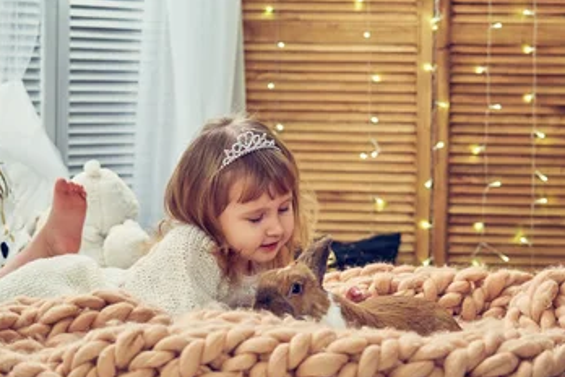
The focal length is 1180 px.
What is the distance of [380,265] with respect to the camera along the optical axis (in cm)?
190

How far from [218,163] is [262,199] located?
10 cm

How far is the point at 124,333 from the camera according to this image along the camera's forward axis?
1.20m

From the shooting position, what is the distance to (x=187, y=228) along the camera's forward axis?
197 centimetres

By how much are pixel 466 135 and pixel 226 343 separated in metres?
3.01

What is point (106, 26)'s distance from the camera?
375cm

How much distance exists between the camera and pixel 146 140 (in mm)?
3733

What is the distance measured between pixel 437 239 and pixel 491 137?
1.31 ft

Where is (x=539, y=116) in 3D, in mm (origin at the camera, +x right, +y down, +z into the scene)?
(886, -250, 4116)

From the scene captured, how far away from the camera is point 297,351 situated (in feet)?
3.97

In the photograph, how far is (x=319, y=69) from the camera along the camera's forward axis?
4129 millimetres

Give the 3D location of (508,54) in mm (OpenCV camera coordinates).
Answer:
(781, -463, 4110)

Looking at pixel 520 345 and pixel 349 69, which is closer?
pixel 520 345

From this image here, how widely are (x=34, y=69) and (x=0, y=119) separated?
73 centimetres

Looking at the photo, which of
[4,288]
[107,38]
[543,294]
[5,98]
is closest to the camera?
[543,294]

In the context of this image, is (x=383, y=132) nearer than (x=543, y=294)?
No

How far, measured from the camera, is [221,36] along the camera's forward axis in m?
3.76

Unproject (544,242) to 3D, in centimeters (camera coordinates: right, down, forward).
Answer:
(90, 19, 413)

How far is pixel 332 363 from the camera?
1214 millimetres

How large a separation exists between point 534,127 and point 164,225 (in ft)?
7.09

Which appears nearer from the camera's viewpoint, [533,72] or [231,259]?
[231,259]

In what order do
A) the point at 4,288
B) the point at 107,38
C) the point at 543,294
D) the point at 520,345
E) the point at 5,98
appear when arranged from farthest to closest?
the point at 107,38, the point at 5,98, the point at 4,288, the point at 543,294, the point at 520,345

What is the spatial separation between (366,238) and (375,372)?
274 centimetres
